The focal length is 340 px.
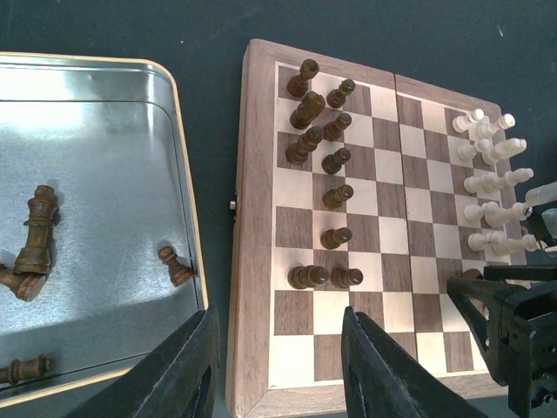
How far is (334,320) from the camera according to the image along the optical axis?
24.8 centimetres

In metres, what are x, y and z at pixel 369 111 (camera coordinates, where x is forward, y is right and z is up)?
(0.306, 0.080, 0.089)

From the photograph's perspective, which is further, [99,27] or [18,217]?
[99,27]

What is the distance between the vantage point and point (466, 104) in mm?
355

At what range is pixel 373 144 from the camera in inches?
11.77

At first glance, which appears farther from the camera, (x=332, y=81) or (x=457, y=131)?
(x=457, y=131)

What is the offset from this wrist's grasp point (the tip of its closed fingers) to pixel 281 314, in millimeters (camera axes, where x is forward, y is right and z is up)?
(141, 0, -39)

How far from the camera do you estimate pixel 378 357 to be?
0.212 feet

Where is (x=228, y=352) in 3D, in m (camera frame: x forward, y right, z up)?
(0.234, -0.036, -0.097)

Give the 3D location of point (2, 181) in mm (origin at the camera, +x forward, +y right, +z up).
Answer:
(217, -179, 19)

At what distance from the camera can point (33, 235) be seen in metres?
0.20

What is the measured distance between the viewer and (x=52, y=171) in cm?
22.9

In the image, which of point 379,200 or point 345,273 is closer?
point 345,273

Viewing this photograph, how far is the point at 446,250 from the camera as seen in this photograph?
0.30 metres

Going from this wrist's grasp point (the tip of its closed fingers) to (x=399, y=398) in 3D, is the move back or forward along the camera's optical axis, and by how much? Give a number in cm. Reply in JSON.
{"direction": "back", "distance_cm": 4.3}

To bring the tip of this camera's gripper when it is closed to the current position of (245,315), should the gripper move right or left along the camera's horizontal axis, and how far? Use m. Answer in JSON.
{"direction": "left", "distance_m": 0.024}

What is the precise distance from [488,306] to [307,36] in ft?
0.93

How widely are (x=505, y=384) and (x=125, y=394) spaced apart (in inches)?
9.23

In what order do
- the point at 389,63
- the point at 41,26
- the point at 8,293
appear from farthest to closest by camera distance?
1. the point at 389,63
2. the point at 41,26
3. the point at 8,293

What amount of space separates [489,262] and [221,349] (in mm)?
251

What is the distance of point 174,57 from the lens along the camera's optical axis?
281 millimetres

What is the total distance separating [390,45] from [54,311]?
1.288 ft

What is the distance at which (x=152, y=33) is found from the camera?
0.28m

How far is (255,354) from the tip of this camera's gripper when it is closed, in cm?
14.3

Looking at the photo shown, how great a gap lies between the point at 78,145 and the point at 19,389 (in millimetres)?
153

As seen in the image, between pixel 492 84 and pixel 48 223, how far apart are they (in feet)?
1.59

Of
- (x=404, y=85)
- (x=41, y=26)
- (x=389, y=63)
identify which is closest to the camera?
(x=41, y=26)
